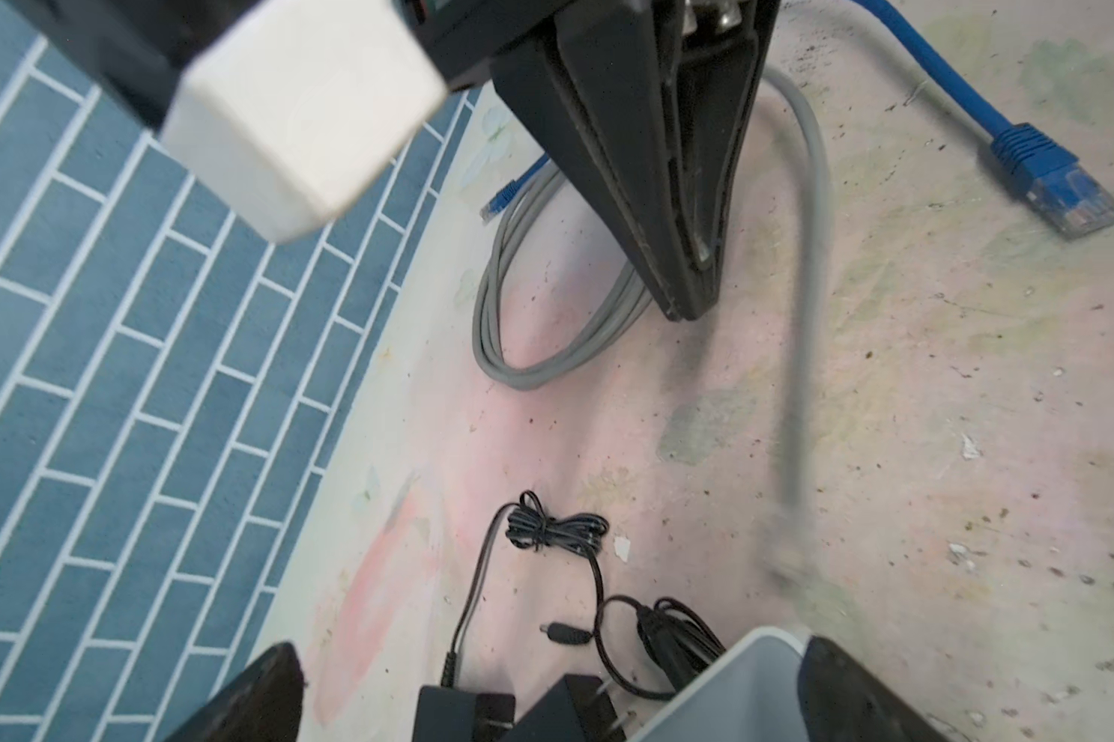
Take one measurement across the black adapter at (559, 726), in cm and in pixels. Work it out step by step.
Real size ~ 4.4 cm
Opposite edges: (515, 726), (620, 726)
Size in pixels = 620 - 515 = 105 px
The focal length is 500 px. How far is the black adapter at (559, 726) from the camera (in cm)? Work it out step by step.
Depth = focal length * real size / size in pixels = 500 * 4.4 / 105 = 21.0 cm
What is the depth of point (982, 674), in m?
0.14
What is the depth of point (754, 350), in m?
0.23
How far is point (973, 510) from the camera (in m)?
0.16
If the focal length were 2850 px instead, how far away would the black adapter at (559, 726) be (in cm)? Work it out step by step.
Depth = focal length * real size / size in pixels = 2850 * 4.4 / 105 = 119.4 cm
